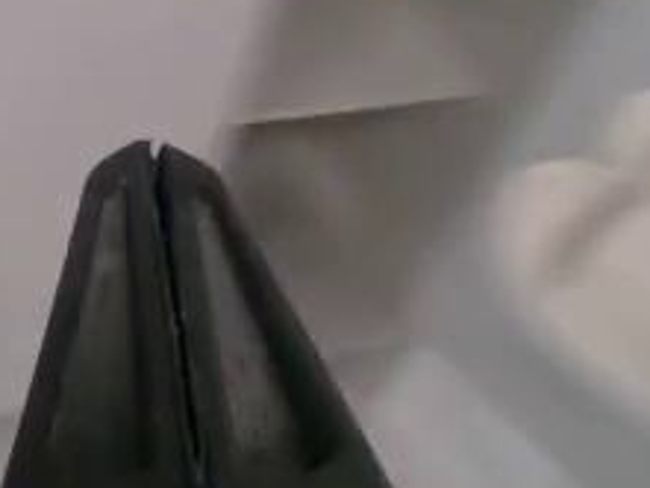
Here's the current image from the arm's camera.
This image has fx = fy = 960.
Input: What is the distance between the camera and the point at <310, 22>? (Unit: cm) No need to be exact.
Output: 82 cm.
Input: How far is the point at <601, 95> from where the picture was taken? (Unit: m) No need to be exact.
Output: 0.72 m.
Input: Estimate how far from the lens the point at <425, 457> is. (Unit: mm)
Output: 1018 mm.
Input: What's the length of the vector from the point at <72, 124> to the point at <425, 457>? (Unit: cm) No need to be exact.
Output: 60 cm.
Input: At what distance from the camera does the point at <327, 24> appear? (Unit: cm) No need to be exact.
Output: 82 cm.
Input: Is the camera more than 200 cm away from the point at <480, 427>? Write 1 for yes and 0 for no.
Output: 0
